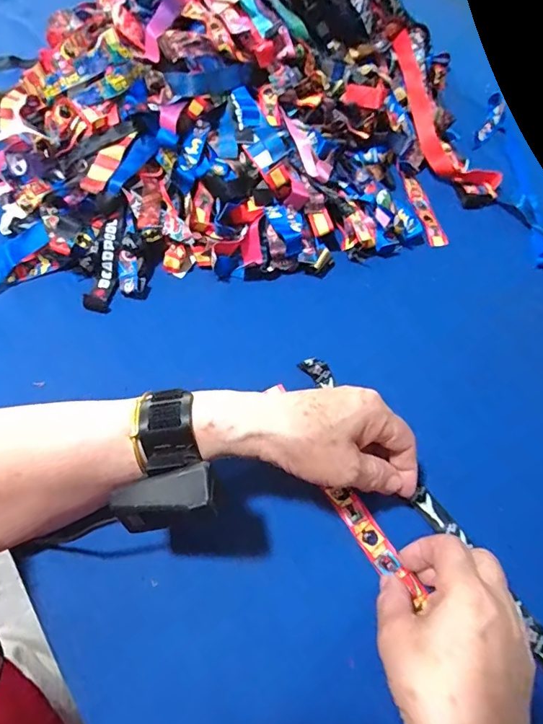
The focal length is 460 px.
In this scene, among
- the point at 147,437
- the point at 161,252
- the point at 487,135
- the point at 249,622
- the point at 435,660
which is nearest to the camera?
the point at 435,660

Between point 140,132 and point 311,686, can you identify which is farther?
point 140,132

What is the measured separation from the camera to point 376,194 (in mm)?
529

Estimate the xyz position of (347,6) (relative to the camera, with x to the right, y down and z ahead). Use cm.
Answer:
(9.5, -44.1, 58.2)

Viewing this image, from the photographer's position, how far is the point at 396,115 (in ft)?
1.906

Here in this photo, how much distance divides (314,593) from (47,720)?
9.23 inches

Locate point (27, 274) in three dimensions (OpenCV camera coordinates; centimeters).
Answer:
(-24.2, -8.7, 46.2)

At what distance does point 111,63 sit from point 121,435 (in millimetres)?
412

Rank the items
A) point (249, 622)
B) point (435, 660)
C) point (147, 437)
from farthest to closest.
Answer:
1. point (249, 622)
2. point (147, 437)
3. point (435, 660)

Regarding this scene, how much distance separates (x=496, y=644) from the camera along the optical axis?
252 mm

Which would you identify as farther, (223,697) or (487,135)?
(487,135)

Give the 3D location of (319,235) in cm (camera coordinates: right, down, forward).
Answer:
(5.1, -13.2, 48.6)

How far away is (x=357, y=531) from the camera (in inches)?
14.21

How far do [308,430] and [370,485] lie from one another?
2.94 inches

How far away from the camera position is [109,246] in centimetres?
44.9

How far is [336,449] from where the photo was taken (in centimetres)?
29.6

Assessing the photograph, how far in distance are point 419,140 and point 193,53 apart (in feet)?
0.936

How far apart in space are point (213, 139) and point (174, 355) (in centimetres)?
22.8

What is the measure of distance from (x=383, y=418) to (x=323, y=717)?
0.200 m

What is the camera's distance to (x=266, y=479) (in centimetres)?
37.5

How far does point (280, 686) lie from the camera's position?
313 millimetres

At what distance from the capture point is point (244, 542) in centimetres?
35.9

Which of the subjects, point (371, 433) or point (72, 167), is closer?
point (371, 433)
